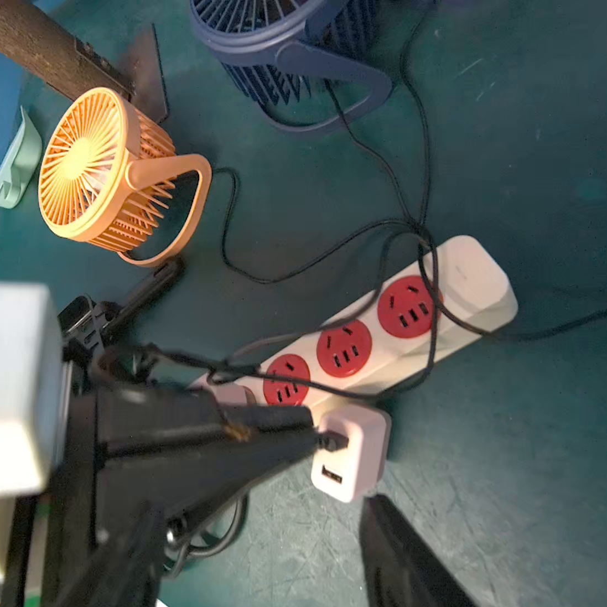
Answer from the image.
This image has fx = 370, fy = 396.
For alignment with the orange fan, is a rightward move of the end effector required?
no

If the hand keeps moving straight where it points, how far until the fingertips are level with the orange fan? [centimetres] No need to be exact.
27 centimetres

